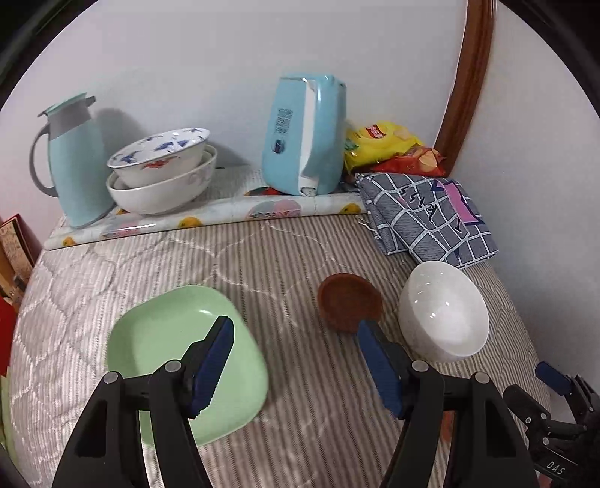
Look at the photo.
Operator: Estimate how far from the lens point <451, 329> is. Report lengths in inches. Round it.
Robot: About 9 inches
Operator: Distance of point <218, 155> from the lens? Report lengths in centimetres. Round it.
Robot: About 43 centimetres
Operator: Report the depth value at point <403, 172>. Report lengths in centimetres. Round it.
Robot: About 40 centimetres
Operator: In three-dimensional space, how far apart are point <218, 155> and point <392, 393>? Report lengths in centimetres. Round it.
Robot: About 50 centimetres
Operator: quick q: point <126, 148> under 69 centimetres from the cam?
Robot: Yes
